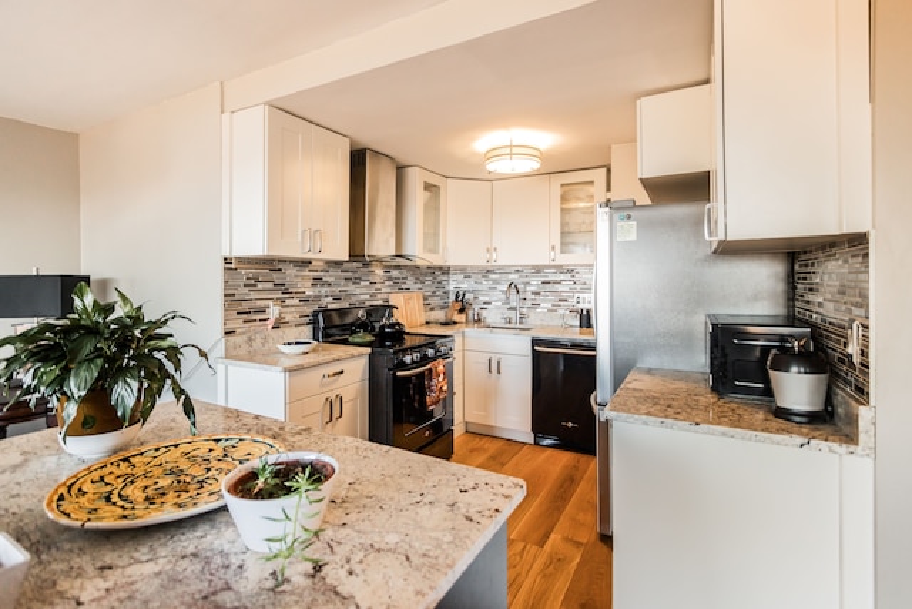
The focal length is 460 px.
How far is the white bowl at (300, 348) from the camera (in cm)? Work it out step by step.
Edge pixels: (277, 347), (317, 343)
Physical span ≈ 23.2 cm
Span in pixels = √((317 - 277)² + (347 - 343)²) = 40 px
Depth = focal length × physical span / span in pixels = 460 × 23.2 / 40 = 266.8 cm
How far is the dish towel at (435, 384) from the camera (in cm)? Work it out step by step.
Edge pixels: (436, 360), (436, 407)
Physical span ≈ 32.7 cm
Span in pixels = 407 - 360 = 47 px
Depth = focal length × physical span / span in pixels = 460 × 32.7 / 47 = 320.0 cm
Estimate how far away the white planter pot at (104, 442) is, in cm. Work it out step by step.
Edge pixels: (58, 442), (141, 428)
Physical span ≈ 19.5 cm
Span in pixels = √((141 - 58)² + (442 - 428)²) = 84 px
Depth = focal length × physical span / span in pixels = 460 × 19.5 / 84 = 106.8 cm
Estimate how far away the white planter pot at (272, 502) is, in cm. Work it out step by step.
Edge pixels: (222, 486), (333, 486)
Physical span ≈ 16.7 cm
Span in pixels = 333 - 222 = 111 px
Depth = focal length × physical span / span in pixels = 460 × 16.7 / 111 = 69.2 cm
